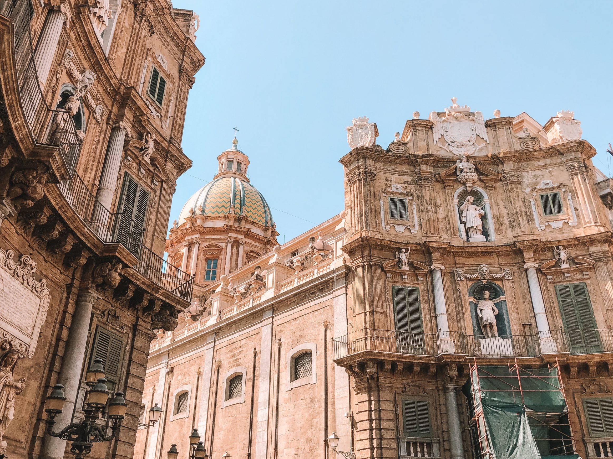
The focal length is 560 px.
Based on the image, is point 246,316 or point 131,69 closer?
point 131,69

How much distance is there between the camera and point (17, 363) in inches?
413

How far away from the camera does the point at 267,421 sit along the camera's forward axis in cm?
2383

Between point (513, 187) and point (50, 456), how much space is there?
20.0 metres

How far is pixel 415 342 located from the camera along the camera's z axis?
20910 millimetres

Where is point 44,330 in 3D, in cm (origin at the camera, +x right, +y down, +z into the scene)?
(-537, 207, 1147)

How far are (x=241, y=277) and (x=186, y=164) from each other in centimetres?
2155

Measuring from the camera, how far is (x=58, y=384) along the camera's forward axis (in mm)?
9632

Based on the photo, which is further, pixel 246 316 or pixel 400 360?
pixel 246 316

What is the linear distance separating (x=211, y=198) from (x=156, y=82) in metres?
36.8

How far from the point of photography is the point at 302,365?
23707 mm

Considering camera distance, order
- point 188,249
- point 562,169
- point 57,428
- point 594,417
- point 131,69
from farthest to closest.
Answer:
point 188,249, point 562,169, point 594,417, point 131,69, point 57,428

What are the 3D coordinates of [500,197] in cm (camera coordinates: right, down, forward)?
(825, -138, 2413)

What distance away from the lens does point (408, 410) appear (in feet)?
64.4

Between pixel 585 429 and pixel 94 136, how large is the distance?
1794 centimetres

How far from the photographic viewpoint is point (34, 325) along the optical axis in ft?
36.2

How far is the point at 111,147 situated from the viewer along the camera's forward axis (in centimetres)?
1444

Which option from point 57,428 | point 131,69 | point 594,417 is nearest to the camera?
point 57,428

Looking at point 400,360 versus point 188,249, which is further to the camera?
point 188,249

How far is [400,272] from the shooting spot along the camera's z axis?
879 inches

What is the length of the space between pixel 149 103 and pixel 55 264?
6674mm

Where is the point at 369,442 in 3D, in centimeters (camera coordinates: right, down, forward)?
(209, 712, 1893)

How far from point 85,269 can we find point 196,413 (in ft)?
57.9
